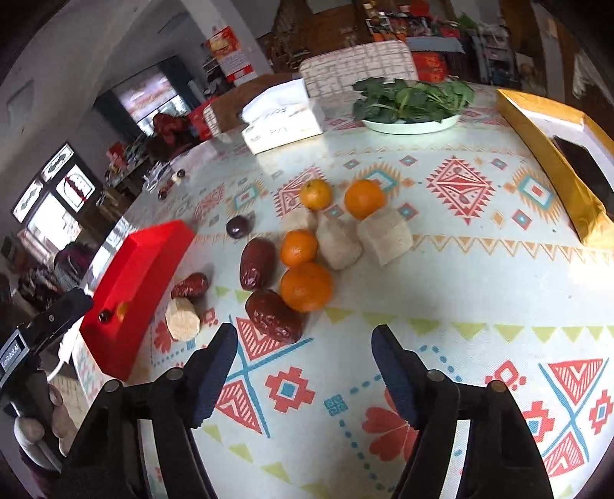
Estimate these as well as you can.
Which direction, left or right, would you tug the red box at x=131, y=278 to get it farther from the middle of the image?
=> left
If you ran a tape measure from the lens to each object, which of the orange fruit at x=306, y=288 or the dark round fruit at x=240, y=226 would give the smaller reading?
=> the orange fruit
